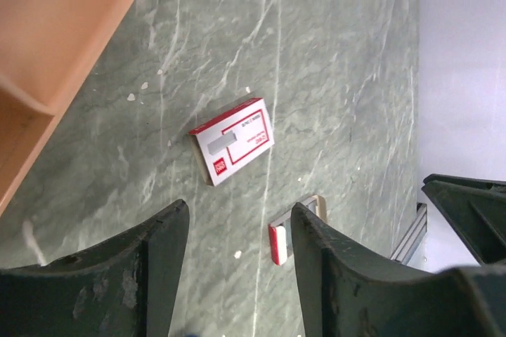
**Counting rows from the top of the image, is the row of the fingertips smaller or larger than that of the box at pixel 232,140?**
larger

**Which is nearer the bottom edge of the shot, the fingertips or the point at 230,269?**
the point at 230,269

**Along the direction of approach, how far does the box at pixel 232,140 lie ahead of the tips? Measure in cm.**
7.0 cm

